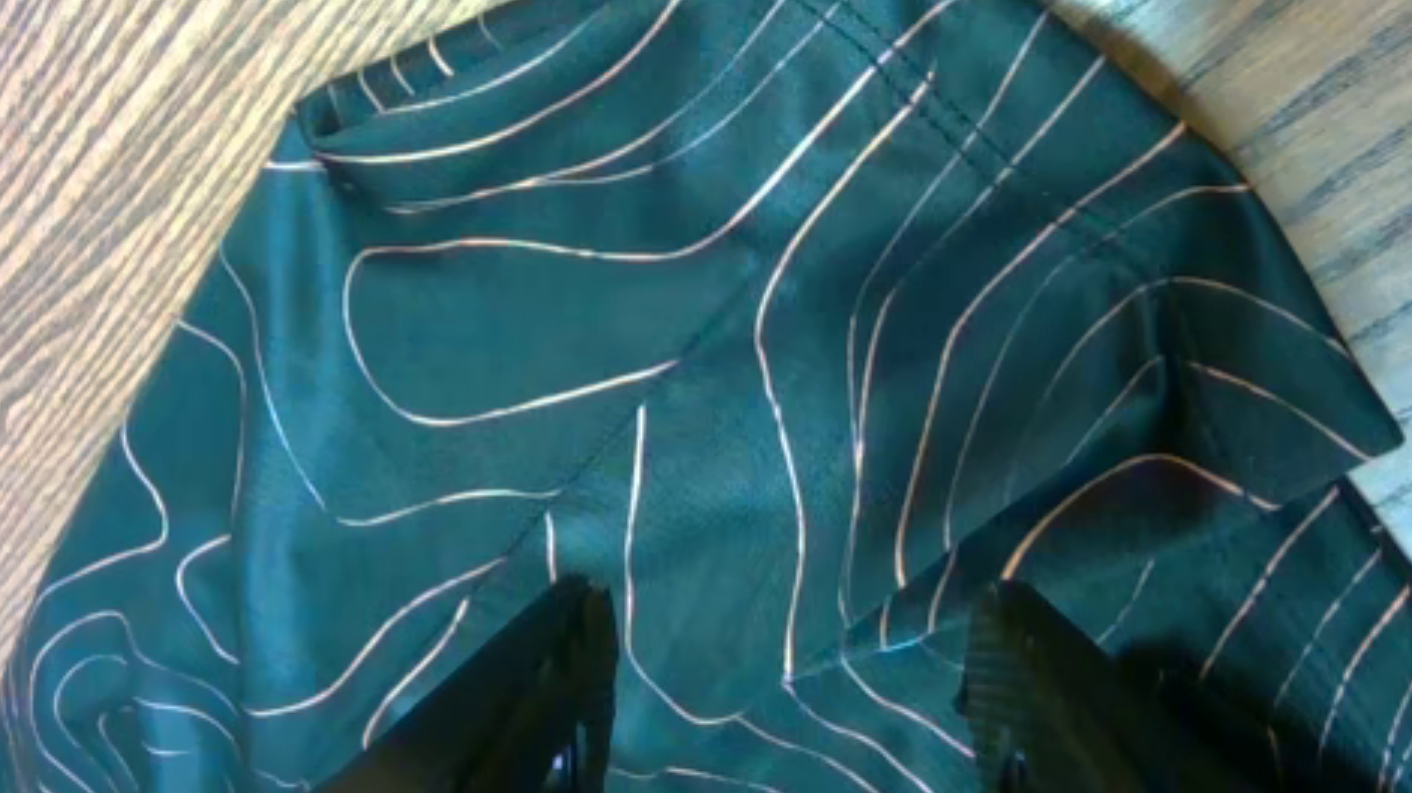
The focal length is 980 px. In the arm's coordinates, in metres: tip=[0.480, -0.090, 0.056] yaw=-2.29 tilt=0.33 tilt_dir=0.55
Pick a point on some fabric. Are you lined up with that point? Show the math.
Fabric: at (746, 304)
Going straight down, the gripper lands at: (905, 396)
Offset right in the image ~ -0.025 m
Offset up in the image ~ 0.011 m
Image right, in the arm's axes = (cos(yaw), sin(yaw)) = (cos(-2.29), sin(-2.29)) = (-0.659, -0.752)
Image up, in the arm's axes = (-sin(yaw), cos(yaw)) = (0.752, -0.659)
Move = offset right * image right + offset up * image up = -0.025 * (-0.659, -0.752) + 0.011 * (0.752, -0.659) = (0.025, 0.012) m
Goal = tip + move = (0.480, -0.090) + (0.025, 0.012) = (0.505, -0.078) m
Length of the move = sqrt(0.025**2 + 0.012**2) = 0.028 m
Lined up (within 0.02 m)? 0.028 >= 0.02, so no
